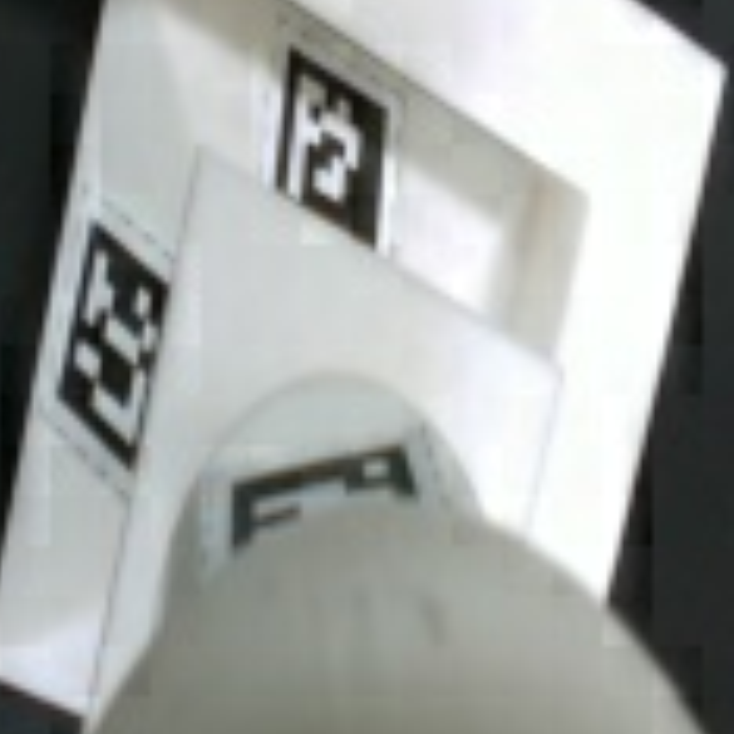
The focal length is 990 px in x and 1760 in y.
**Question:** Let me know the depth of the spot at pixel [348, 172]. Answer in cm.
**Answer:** around 18.2 cm

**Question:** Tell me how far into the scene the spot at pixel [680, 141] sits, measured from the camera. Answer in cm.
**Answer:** around 18.2 cm

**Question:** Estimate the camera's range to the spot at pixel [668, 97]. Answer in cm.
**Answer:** around 18.0 cm

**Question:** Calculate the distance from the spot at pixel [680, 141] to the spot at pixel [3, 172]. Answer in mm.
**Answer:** around 124 mm

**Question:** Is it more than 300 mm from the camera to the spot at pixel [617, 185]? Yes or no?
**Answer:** no

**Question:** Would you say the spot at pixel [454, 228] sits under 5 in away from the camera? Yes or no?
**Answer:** no

